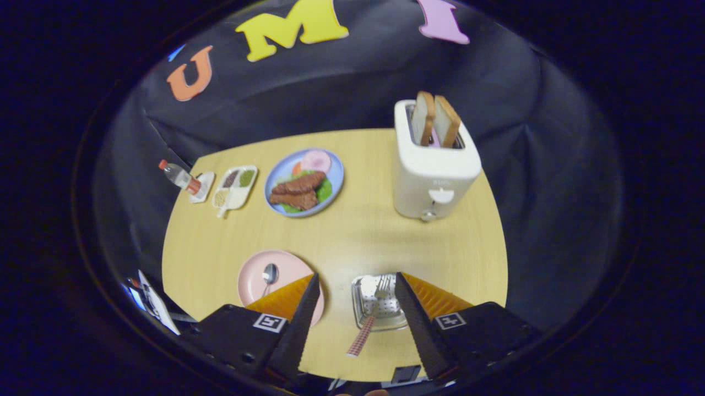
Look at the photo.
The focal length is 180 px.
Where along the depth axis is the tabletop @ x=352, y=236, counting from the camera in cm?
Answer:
34.8 centimetres.
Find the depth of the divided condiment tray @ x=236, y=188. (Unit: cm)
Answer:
42.5 centimetres.
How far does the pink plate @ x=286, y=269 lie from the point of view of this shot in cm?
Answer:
31.2 centimetres.
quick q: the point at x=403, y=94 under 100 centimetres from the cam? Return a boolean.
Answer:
True
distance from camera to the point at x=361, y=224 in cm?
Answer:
35.9 centimetres.
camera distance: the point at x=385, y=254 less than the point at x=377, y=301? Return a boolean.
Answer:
False
